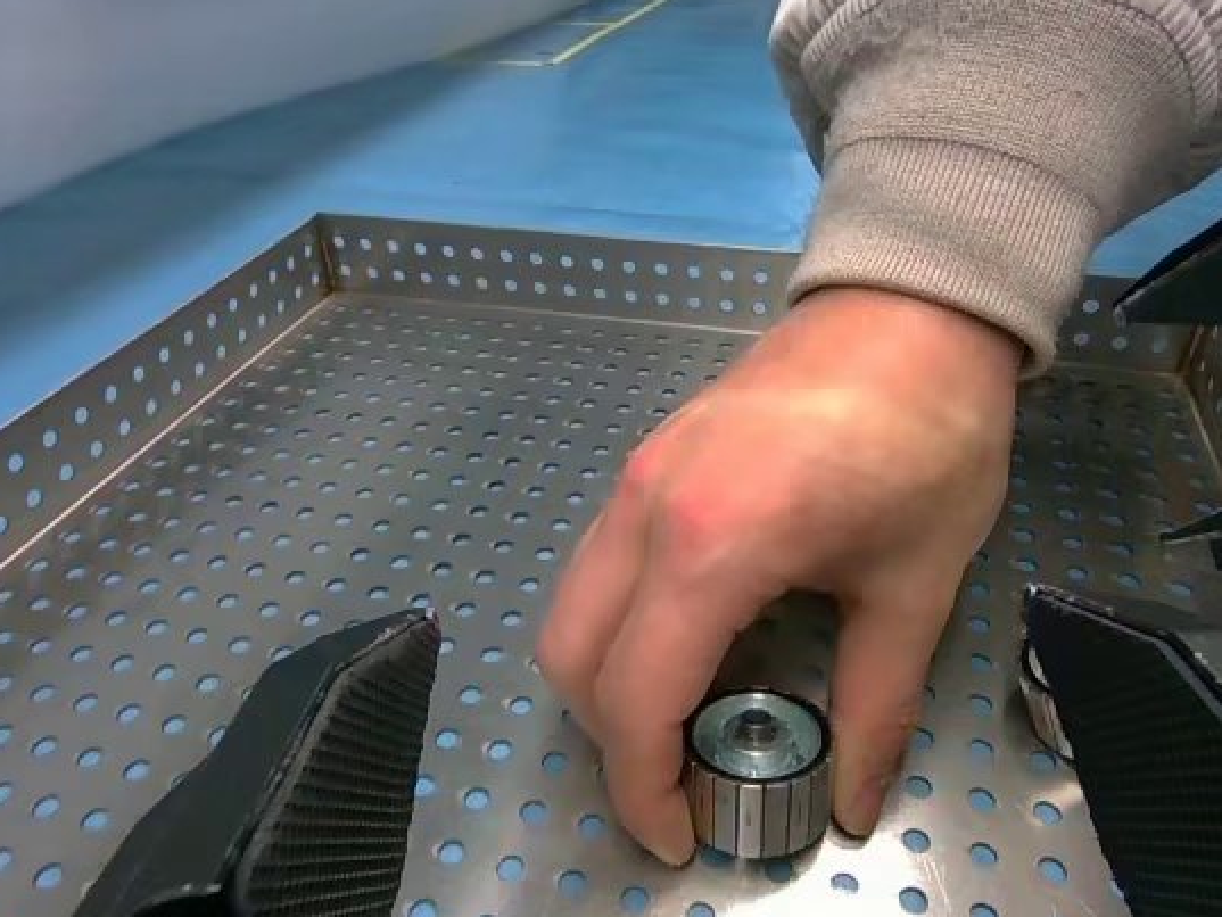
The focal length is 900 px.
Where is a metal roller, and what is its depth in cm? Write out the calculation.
Location: (758, 754)
Edge pixels: (756, 690), (756, 856)
Apparent size = 856 - 690 = 166 px
Actual size ~ 3.6 cm
Depth = focal length * actual size / apparent size = 900 * 3.6 / 166 = 19.5 cm
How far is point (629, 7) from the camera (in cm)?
91.6
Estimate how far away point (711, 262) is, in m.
0.371
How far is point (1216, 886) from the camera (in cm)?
7.1
